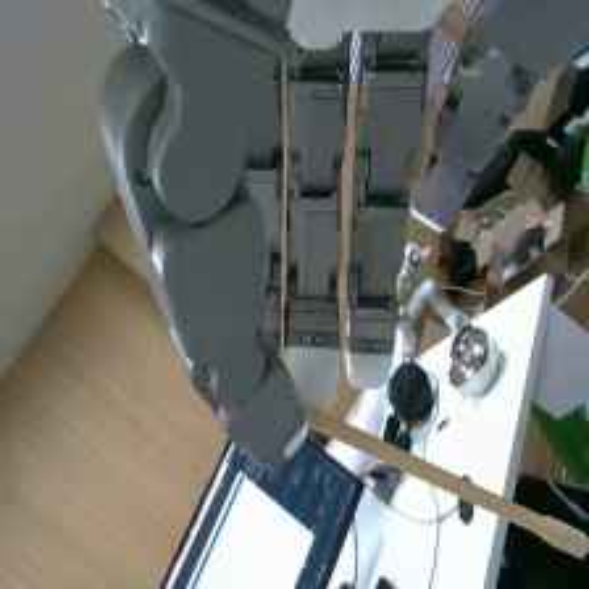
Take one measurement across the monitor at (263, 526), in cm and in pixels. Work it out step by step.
Real size ≈ 32.2 cm
Edge pixels: (204, 499), (335, 560)
Size in the image = √((335 - 204)² + (560 - 499)²) = 145 px
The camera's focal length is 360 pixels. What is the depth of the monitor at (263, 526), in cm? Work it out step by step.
Distance from the camera = focal length · real size / size in the image = 360 · 32.2 / 145 = 79.9 cm
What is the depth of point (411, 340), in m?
1.091
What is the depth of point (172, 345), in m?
2.568
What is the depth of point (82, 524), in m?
2.166
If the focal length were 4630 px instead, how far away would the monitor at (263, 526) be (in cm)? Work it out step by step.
Distance from the camera = focal length · real size / size in the image = 4630 · 32.2 / 145 = 1028.2 cm
